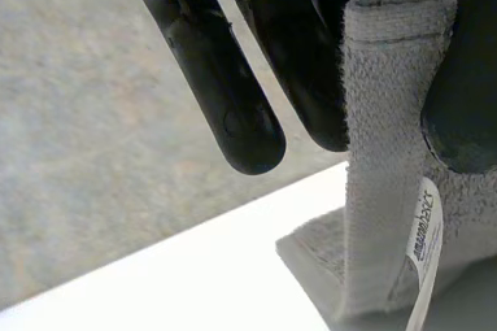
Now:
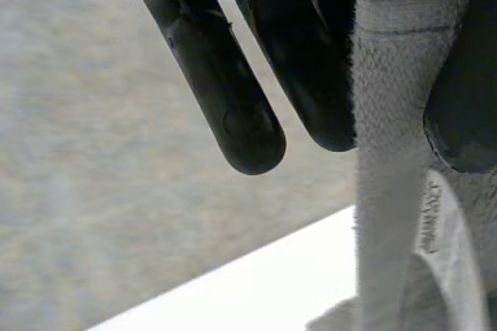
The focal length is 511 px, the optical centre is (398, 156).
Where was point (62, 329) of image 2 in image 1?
[16, 291]
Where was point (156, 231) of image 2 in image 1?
[122, 184]
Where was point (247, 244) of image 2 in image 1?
[226, 202]
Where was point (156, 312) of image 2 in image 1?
[120, 273]
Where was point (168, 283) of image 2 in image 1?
[136, 243]
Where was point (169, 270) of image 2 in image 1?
[138, 229]
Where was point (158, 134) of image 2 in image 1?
[124, 73]
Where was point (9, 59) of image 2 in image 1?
out of view
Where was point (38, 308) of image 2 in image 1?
out of view
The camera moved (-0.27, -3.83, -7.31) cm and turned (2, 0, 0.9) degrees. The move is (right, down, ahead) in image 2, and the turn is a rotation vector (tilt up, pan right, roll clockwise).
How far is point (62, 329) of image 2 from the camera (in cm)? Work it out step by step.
Same point in image 1: (16, 291)
Lens distortion: too large to triangulate
Depth ≈ 60.5 cm
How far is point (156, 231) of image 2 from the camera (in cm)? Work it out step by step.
Same point in image 1: (122, 184)
Lens distortion: small
Corrected for the turn = (122, 184) rotated by (-2, 0, -0.9) degrees = (122, 206)
Disparity in x = 122 - 156 = -34 px
Pixels from centre = 122 - 398 = -276 px
Depth = (focal length * move right - pixels from centre * move ahead) / disparity = (511 * (-0.27) - (-276) * (-7.31)) / (-34) = (-137.97 - 2017.56) / (-34) = -2155.53 / (-34) = 63.4 cm
